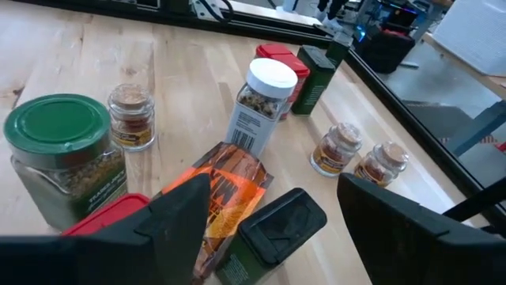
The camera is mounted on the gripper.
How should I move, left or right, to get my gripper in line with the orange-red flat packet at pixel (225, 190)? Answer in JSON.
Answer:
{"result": "left"}
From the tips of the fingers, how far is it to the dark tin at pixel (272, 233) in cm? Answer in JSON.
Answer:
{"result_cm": 5.7}
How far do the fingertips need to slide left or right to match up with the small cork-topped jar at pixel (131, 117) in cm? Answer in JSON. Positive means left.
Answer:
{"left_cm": 11.9}
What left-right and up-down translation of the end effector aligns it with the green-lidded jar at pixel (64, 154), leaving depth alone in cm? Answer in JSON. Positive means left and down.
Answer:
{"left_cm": 10.0, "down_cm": -0.7}
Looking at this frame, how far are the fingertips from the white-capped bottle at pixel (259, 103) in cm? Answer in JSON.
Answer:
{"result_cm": 13.1}
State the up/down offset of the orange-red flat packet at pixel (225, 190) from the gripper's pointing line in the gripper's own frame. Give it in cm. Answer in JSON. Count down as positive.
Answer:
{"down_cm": 6.9}
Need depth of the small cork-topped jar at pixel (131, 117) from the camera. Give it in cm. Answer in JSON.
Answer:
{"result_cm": 22.9}
